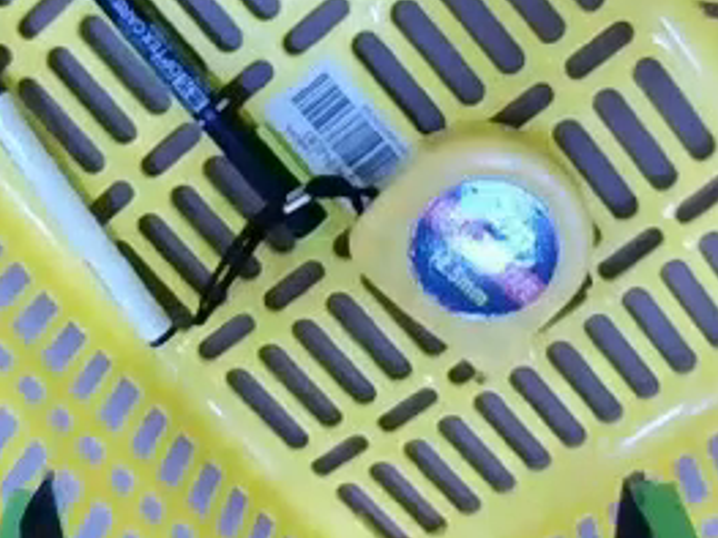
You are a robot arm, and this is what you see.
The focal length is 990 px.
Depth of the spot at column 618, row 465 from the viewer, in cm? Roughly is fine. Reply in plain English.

The distance from the camera to the spot at column 618, row 465 is 30 centimetres.

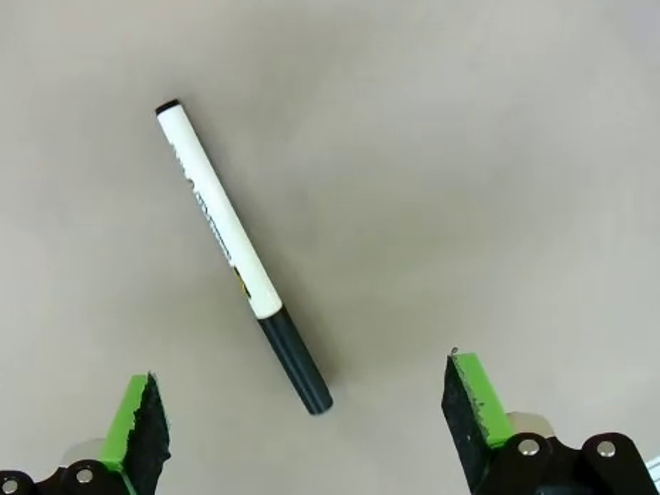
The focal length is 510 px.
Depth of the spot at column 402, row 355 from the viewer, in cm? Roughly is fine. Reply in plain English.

The distance from the camera to the spot at column 402, row 355 is 22 centimetres.

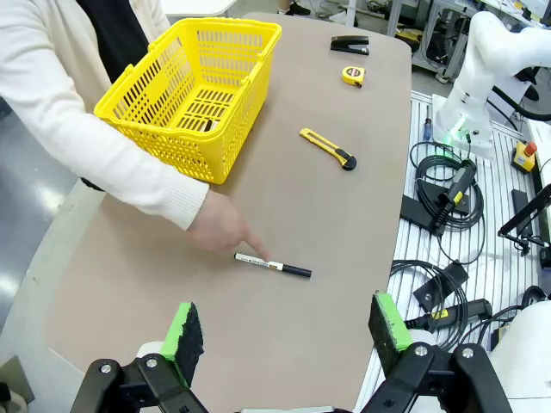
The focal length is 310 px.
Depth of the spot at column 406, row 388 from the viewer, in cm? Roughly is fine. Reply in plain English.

The distance from the camera to the spot at column 406, row 388 is 7 centimetres.

